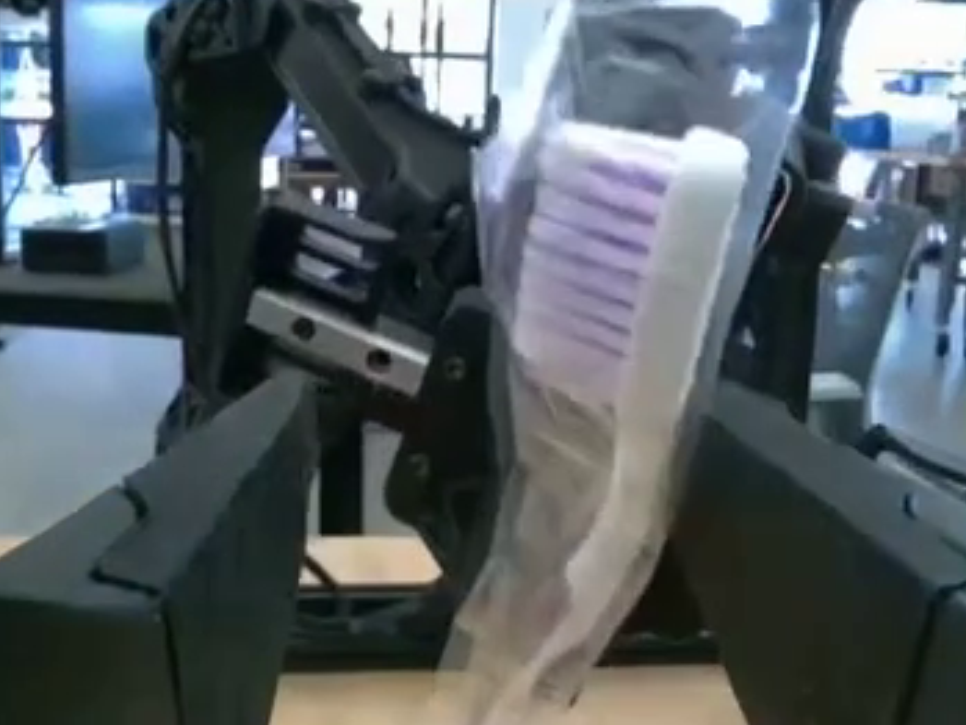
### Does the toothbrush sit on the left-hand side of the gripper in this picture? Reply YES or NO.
NO

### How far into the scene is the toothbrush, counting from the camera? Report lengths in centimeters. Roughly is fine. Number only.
9

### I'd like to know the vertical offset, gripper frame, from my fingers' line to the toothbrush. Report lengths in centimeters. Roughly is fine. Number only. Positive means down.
-3

